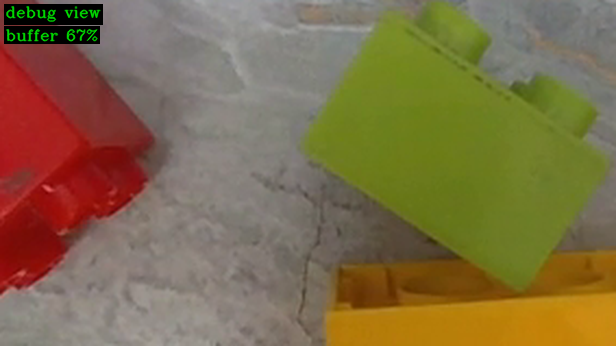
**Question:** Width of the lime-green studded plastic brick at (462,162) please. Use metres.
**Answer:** 0.019

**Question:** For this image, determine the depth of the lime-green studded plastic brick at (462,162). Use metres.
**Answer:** 0.098

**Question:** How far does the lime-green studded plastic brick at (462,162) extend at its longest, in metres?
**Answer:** 0.031

